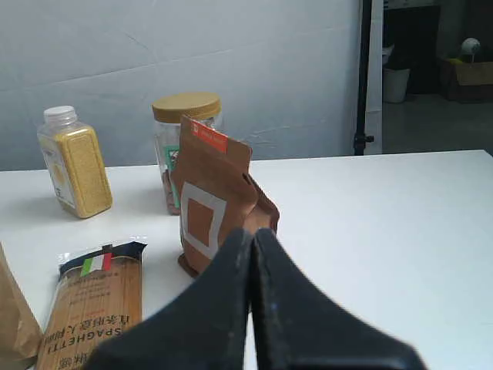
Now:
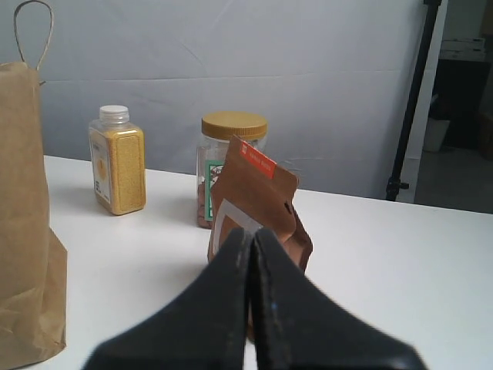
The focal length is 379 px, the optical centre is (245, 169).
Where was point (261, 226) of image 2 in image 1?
[225, 202]
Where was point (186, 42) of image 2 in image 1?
[128, 30]
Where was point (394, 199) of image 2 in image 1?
[362, 153]
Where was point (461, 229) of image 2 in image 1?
[425, 170]
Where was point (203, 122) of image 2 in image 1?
[154, 108]
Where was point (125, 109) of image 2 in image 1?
[71, 108]
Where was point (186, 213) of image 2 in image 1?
[156, 203]
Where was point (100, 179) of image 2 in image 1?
[60, 186]
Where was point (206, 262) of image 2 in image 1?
[181, 249]
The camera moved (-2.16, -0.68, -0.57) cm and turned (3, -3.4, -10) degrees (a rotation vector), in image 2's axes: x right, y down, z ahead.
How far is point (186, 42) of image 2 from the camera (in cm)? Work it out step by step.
In image 1: (128, 30)
Lens distortion: small
Corrected for the turn = (128, 30) rotated by (-3, 3.4, 10) degrees = (177, 38)
Shift in x = 177 − 186 = -9 px, too small to triangulate
Depth by eye ≈ 92.8 cm
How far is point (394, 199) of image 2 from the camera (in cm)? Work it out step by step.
In image 1: (362, 153)
Lens distortion: small
Corrected for the turn = (362, 153) rotated by (-3, 3.4, 10) degrees = (386, 196)
Shift in x = 386 − 394 = -8 px, too small to triangulate
Depth by eye ≈ 98.4 cm
